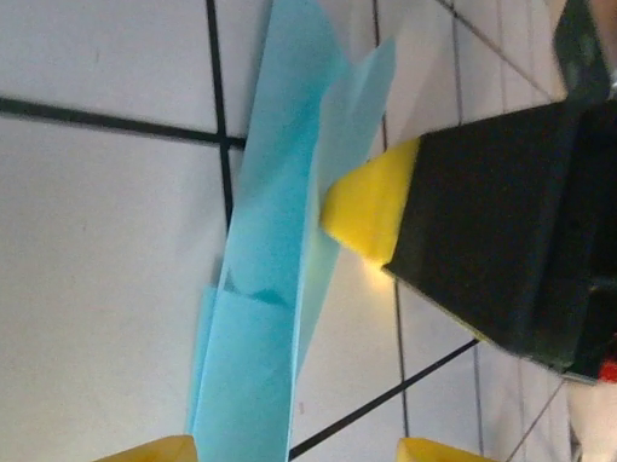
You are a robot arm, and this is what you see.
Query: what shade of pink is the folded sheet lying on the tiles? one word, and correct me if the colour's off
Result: Blue
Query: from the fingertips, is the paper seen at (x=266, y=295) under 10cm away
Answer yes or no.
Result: yes
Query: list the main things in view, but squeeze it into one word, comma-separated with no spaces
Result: paper,tiles,gripper
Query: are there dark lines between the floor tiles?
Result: Yes, dark grout lines.
